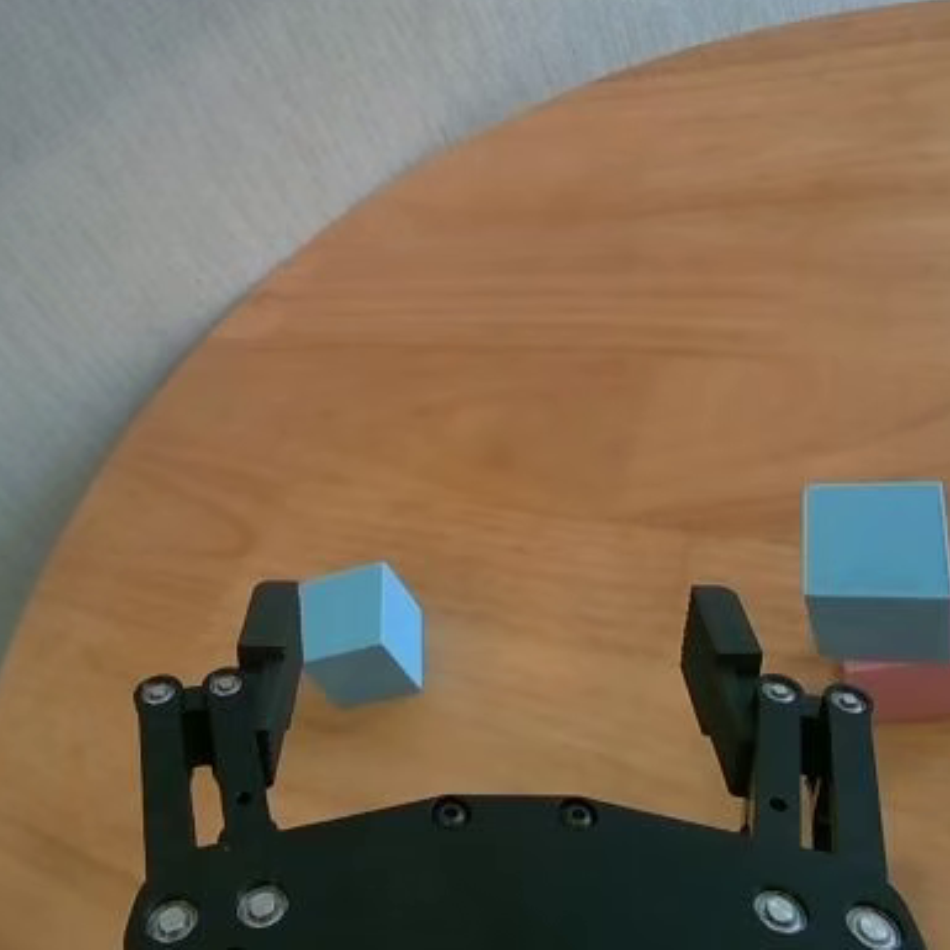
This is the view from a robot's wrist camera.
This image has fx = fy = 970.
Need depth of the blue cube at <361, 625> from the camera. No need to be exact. About 292 millimeters.
